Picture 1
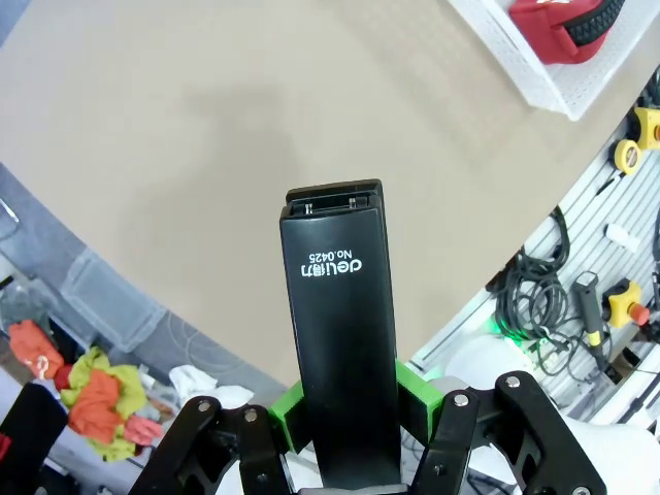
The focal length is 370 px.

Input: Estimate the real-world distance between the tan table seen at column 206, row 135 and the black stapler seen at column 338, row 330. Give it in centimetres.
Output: 27.2 cm
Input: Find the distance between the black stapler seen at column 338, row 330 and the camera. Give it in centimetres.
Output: 10.4 cm
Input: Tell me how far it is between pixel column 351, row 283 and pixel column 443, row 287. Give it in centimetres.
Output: 33.4 cm
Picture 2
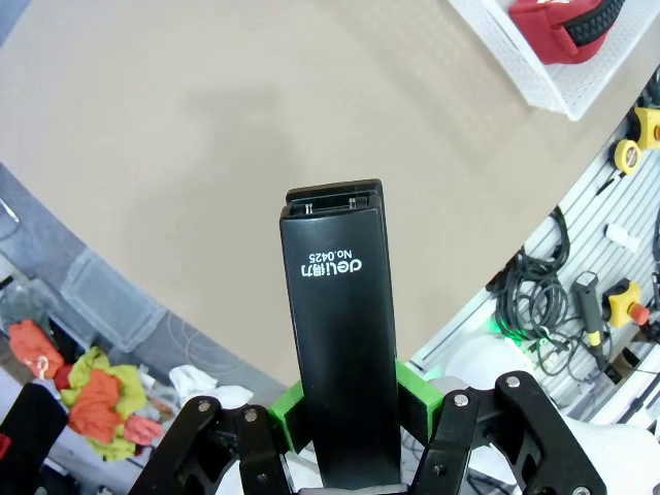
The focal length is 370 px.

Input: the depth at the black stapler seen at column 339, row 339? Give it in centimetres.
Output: 10.4 cm
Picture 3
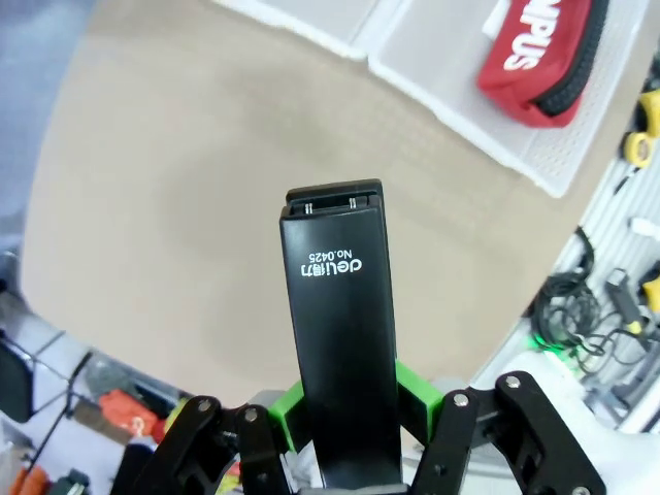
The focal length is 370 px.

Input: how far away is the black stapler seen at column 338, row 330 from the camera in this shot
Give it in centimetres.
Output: 10.4 cm
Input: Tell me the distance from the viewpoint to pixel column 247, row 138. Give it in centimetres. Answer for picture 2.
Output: 32.2 cm
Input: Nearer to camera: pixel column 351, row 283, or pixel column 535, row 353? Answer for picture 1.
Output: pixel column 351, row 283
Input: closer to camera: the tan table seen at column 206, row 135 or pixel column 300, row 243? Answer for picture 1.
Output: pixel column 300, row 243
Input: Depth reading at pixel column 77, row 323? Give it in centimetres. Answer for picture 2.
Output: 125.0 cm
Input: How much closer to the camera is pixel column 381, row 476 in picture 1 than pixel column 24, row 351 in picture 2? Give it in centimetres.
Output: 96.3 cm
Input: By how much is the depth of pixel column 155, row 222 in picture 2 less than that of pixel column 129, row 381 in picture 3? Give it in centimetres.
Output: 98.9 cm
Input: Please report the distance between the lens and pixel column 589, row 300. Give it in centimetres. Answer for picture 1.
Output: 58.5 cm
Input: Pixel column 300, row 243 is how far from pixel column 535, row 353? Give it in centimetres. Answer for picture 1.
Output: 61.4 cm
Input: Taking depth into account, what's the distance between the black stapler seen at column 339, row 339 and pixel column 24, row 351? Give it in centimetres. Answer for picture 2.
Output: 158.6 cm
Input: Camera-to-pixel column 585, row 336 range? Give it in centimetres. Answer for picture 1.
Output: 63.2 cm
